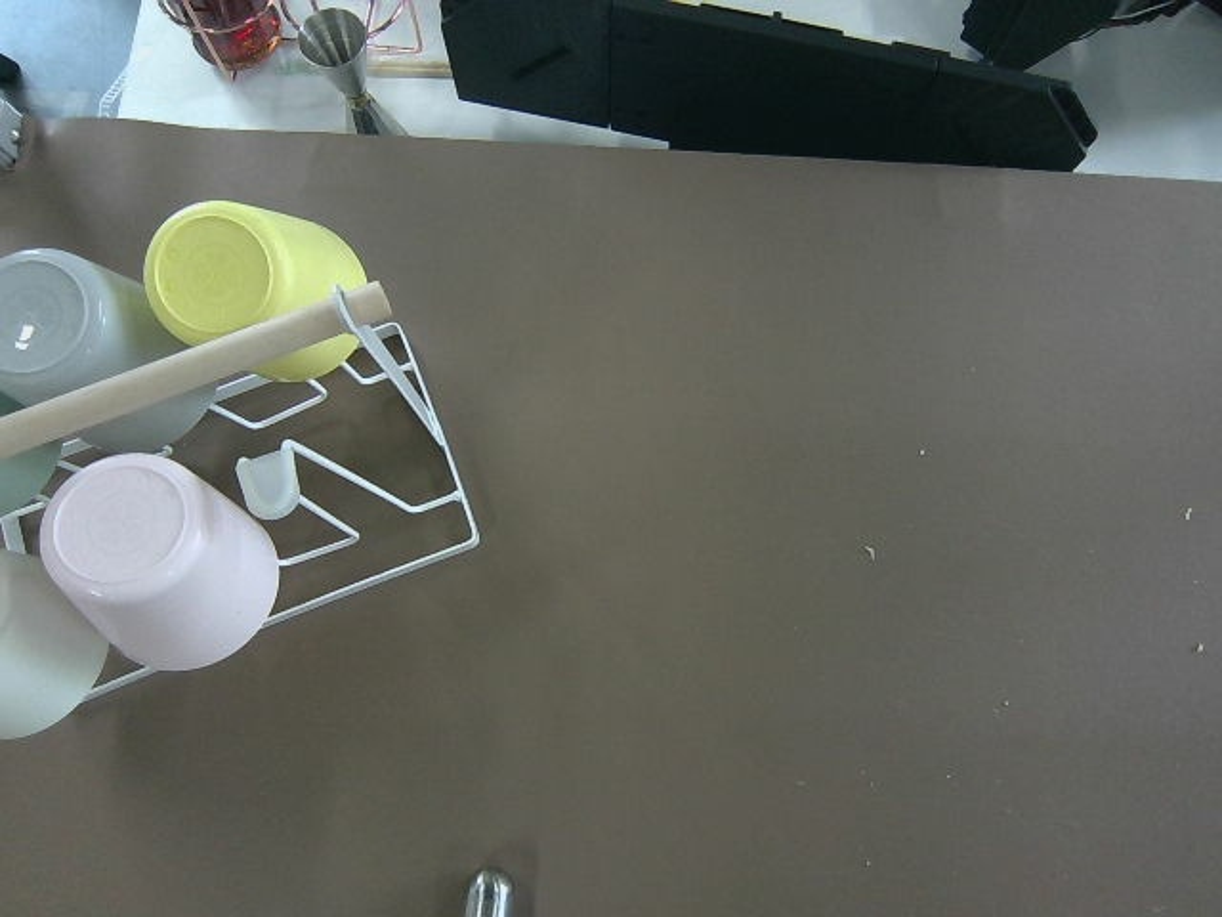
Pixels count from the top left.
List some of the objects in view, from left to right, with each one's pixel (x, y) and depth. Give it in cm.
white cup: [50, 656]; 35.2 cm
white cup: [67, 323]; 32.8 cm
white cup: [176, 575]; 31.5 cm
yellow cup: [212, 270]; 33.6 cm
white wire cup rack: [270, 484]; 31.9 cm
metal jigger: [333, 41]; 54.0 cm
black plastic part: [682, 75]; 53.6 cm

